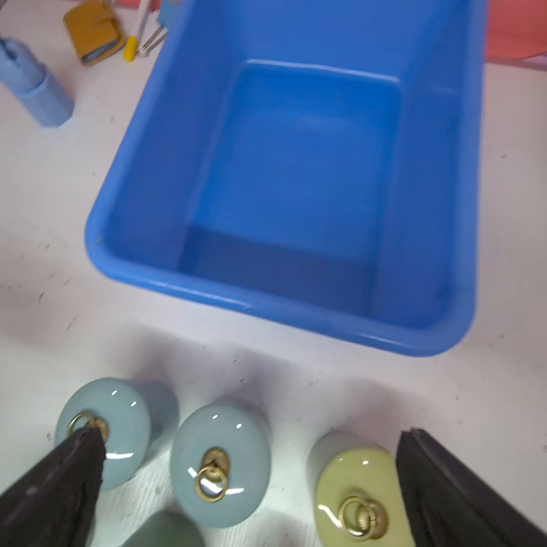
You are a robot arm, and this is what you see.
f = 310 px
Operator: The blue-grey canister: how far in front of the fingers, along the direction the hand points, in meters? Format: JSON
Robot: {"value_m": 0.11}
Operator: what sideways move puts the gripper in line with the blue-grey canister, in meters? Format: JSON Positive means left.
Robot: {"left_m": 0.11}
